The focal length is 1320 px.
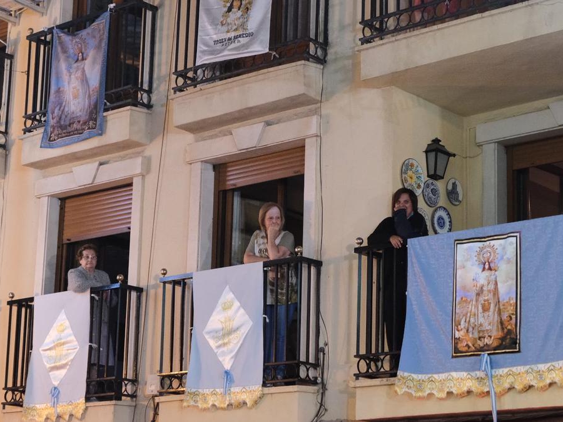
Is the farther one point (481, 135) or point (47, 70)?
point (47, 70)

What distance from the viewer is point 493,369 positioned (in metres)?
10.00

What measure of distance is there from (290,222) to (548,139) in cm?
268

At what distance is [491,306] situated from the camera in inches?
399

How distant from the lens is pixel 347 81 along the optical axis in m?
12.0

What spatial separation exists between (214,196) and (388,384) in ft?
10.6

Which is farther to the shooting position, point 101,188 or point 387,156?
point 101,188

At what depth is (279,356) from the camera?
11610mm

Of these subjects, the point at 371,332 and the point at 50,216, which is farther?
the point at 50,216

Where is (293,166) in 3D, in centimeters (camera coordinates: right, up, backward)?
(11, 42, -1251)

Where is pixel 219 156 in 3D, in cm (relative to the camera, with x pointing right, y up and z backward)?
(-61, 53, -1285)

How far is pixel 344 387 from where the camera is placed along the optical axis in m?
11.3

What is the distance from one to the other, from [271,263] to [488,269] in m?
2.14

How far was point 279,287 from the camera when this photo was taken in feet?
38.6

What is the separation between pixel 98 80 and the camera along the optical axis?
13.7 metres

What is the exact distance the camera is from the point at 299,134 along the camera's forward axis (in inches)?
480

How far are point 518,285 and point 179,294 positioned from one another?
3.99m

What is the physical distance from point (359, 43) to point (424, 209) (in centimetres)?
162

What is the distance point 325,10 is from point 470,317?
3.48 meters

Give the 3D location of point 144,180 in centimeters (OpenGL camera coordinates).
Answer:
(-140, 31, -1350)

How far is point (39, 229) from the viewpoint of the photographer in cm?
1436
